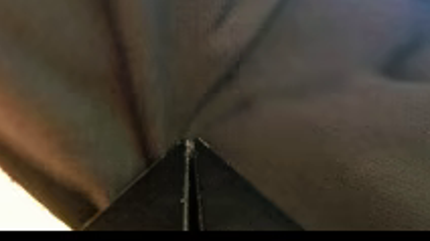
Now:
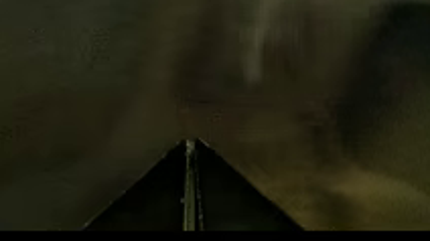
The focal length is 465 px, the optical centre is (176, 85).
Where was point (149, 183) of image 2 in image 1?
on the gripper
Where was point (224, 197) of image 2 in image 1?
on the gripper
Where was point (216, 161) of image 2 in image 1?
on the gripper
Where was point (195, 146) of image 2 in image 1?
on the gripper
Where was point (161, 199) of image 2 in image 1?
on the gripper
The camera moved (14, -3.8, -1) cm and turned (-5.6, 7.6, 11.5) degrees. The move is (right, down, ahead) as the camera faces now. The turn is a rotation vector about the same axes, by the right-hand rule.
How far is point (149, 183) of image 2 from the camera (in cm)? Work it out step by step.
Same point in image 1: it moves with the camera, so can't triangulate
Depth ≈ 12.5 cm
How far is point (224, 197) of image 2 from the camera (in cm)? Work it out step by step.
Same point in image 1: it moves with the camera, so can't triangulate
Depth ≈ 11.8 cm
